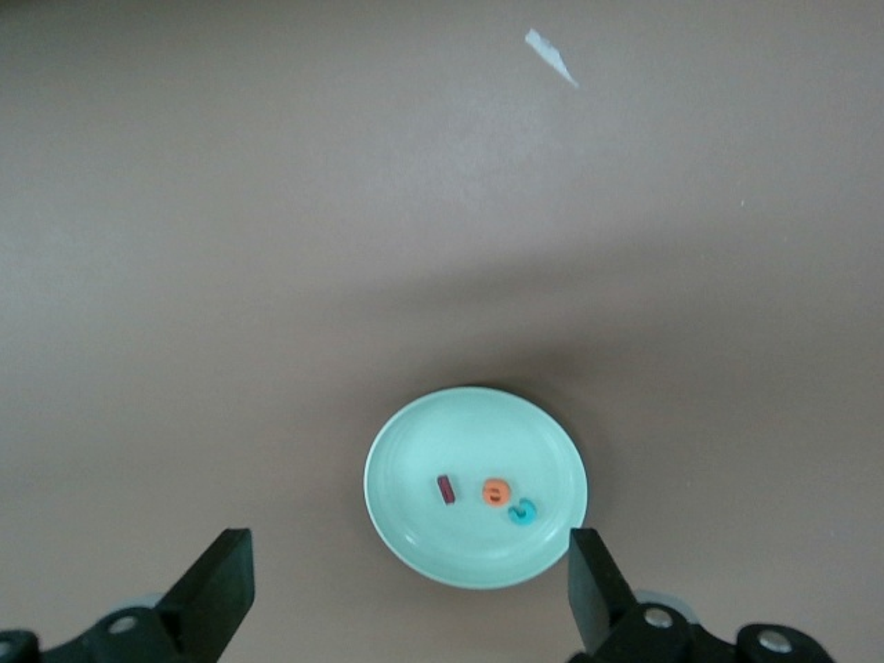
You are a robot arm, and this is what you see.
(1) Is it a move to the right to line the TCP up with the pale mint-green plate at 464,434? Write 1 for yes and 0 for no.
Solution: 1
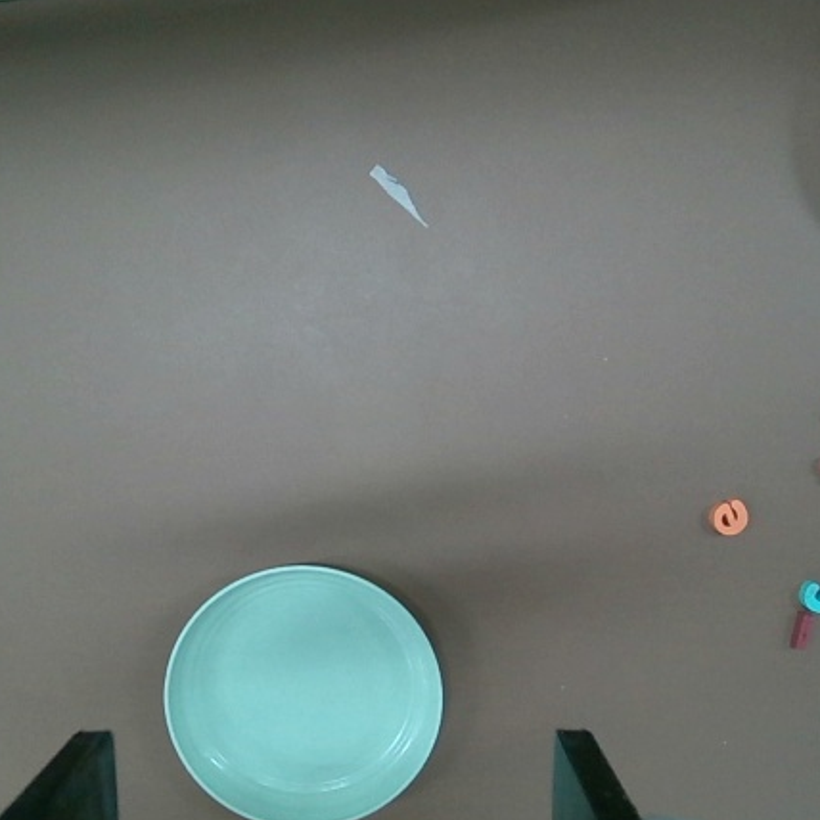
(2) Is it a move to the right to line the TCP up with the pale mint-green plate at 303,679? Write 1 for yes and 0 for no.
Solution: 0
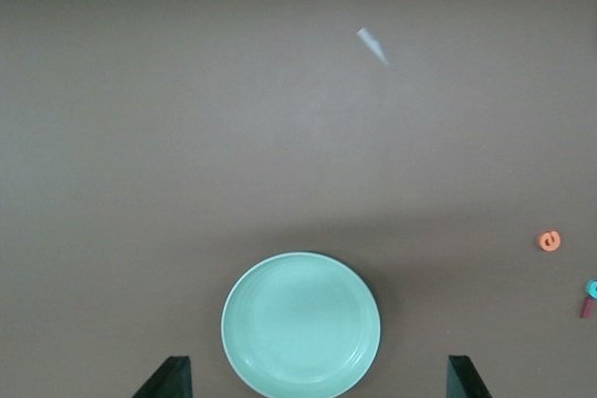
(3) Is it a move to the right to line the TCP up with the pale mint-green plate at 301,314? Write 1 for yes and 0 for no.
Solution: 0
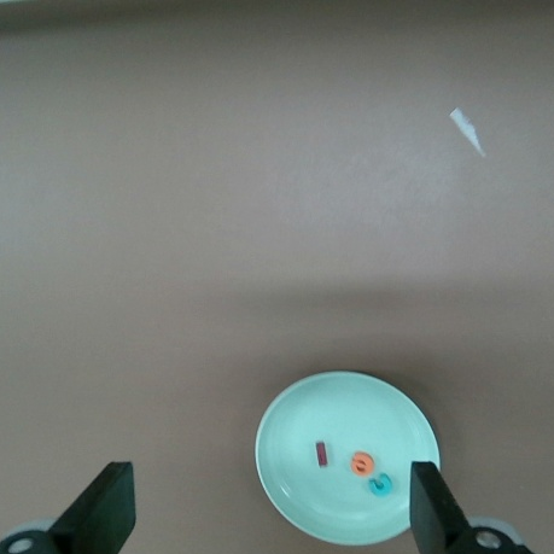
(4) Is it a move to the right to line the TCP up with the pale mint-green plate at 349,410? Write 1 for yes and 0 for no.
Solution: 1
